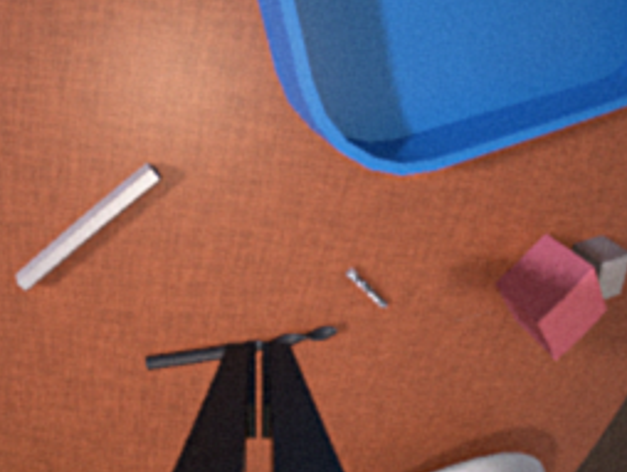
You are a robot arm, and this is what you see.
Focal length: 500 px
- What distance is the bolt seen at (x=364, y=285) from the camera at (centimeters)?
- roughly 19.8 cm
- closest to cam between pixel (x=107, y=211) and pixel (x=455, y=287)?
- pixel (x=107, y=211)
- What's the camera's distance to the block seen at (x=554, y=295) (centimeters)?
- roughly 20.0 cm
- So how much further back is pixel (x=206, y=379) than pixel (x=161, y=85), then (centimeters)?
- roughly 5.6 cm
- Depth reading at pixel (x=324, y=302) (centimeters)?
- roughly 20.1 cm
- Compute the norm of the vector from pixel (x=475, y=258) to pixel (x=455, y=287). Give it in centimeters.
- roughly 1.6 cm
